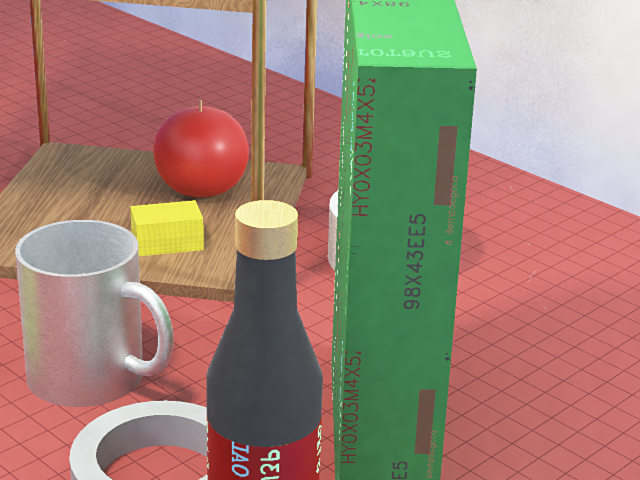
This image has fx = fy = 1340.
The spot at column 30, row 282 or the bottle seen at column 264, row 361: which one is nearer the camera? Answer: The bottle seen at column 264, row 361
By how much does the camera's distance to the spot at column 76, row 109 exceed its distance to the mug seen at column 86, row 313? Answer: About 49.2 centimeters
For the block seen at column 167, row 227 and the spot at column 480, row 42, which is farther from the camera? Answer: The spot at column 480, row 42
